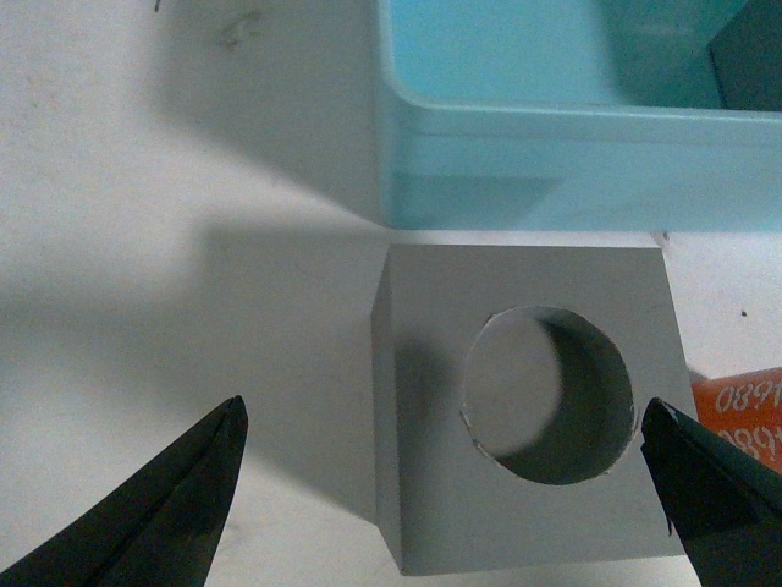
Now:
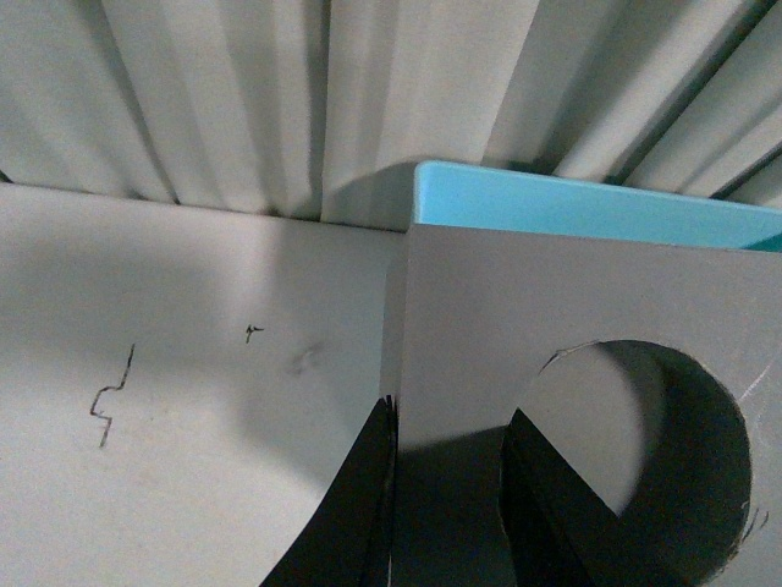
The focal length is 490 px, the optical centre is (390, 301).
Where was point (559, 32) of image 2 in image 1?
out of view
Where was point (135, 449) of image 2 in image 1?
[18, 141]
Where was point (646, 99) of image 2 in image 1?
out of view
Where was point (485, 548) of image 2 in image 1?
moved
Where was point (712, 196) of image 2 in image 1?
out of view
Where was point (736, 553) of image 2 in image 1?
moved
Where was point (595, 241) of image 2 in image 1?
moved
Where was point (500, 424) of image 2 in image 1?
on the gripper
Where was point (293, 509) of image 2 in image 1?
[242, 199]
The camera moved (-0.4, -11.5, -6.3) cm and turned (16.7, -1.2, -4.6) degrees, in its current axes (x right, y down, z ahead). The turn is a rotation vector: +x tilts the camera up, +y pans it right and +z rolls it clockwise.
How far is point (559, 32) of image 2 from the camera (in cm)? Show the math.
Same point in image 1: out of view, so can't triangulate
Estimated depth ≈ 28.0 cm
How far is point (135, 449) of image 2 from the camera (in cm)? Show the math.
Same point in image 1: (18, 141)
Lens distortion: small
With the camera's turn undone = (18, 141) rotated by (-16.7, 1.2, 4.6) degrees = (62, 264)
Shift in y = 264 - 449 = -185 px
Pixels from centre = 264 - 301 = -37 px
Depth = (focal length · move down - pixels from centre · move ahead) / shift = (490 · (-11.5) - (-37) · (-6.3)) / (-185) = (-5635 - 233.1) / (-185) = -5868.1 / (-185) = 31.7 cm
